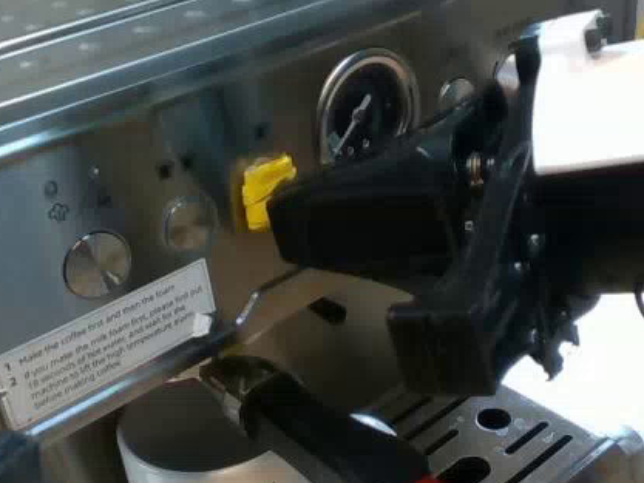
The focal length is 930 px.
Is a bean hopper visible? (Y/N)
N

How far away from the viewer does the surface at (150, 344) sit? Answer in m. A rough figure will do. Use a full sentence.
The z-distance from the camera to the surface at (150, 344) is 0.28 m.

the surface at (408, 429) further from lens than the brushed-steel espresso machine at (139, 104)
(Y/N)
Y

